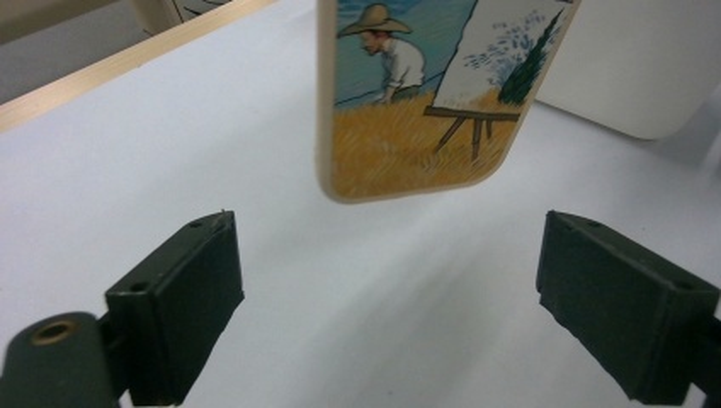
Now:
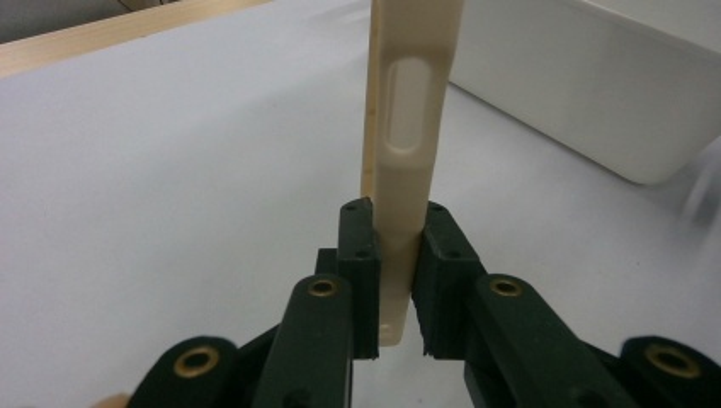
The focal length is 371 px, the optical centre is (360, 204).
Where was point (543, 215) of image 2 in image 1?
[534, 183]
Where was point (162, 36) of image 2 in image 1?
[162, 59]
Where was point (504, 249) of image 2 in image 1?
[489, 223]
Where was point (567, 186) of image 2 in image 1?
[563, 149]
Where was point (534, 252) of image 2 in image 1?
[522, 223]
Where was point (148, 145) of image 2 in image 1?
[148, 161]
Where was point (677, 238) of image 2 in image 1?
[694, 192]
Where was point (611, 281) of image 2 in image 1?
hidden
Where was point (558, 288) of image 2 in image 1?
hidden
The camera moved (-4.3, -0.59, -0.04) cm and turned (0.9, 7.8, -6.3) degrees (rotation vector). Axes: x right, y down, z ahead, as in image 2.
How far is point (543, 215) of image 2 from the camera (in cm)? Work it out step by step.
In image 1: (534, 183)
Lens distortion: small
With the camera's turn undone = (534, 183) rotated by (-0.9, -7.8, 6.3) degrees = (477, 205)
Shift in x = 477 - 543 = -66 px
Pixels from centre = 477 - 360 = 117 px
Depth = (focal length * move right - pixels from centre * move ahead) / shift = (371 * (-4.3) - 117 * (-0.04)) / (-66) = (-1595.3 - (-4.68)) / (-66) = -1590.62 / (-66) = 24.1 cm
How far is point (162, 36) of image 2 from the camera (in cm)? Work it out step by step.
In image 1: (162, 59)
Lens distortion: small
With the camera's turn undone = (162, 59) rotated by (-0.9, -7.8, 6.3) degrees = (112, 28)
Shift in x = 112 - 162 = -50 px
Pixels from centre = 112 - 360 = -248 px
Depth = (focal length * move right - pixels from centre * move ahead) / shift = (371 * (-4.3) - (-248) * (-0.04)) / (-50) = (-1595.3 - 9.92) / (-50) = -1605.22 / (-50) = 32.1 cm
